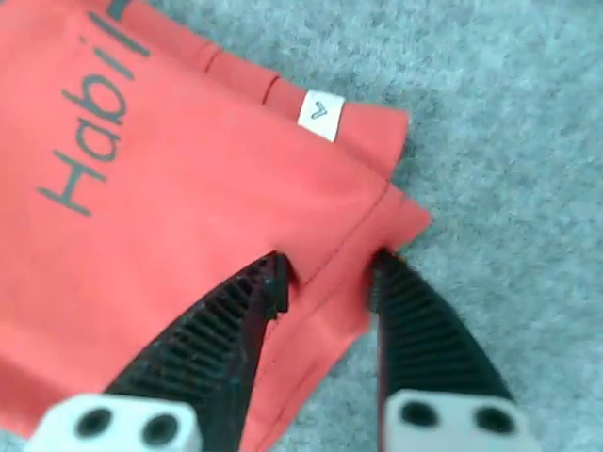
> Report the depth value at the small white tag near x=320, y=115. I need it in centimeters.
12.4 cm
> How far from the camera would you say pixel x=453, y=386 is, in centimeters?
8.2 cm
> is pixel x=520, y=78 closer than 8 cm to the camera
no
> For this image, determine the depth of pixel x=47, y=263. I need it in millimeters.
153 mm
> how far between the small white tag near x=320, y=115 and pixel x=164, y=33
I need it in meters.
0.051 m
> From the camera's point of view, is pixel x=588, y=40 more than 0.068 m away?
yes
